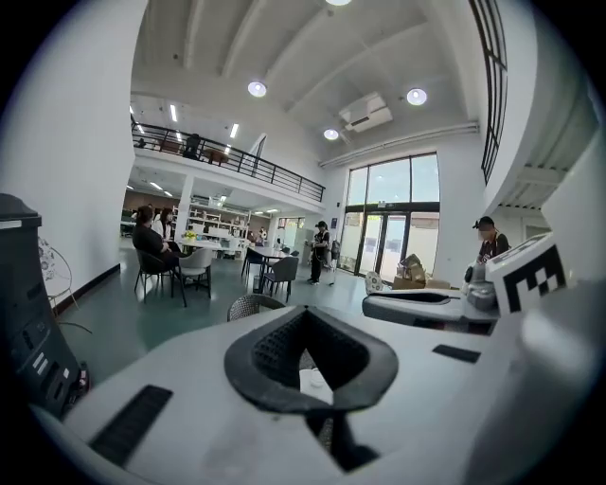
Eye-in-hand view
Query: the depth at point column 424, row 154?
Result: It's about 3.36 m away.
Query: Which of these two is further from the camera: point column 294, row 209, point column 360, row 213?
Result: Point column 294, row 209 is more distant.
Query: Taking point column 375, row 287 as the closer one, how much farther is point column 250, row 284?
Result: Around 0.92 m, I think.
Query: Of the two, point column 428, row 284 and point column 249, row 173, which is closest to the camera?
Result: Should be point column 428, row 284.
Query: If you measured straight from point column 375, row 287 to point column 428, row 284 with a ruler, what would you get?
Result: Somewhere around 2.11 m.
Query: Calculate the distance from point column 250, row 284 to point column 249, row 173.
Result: Straight line: 3.83 m.
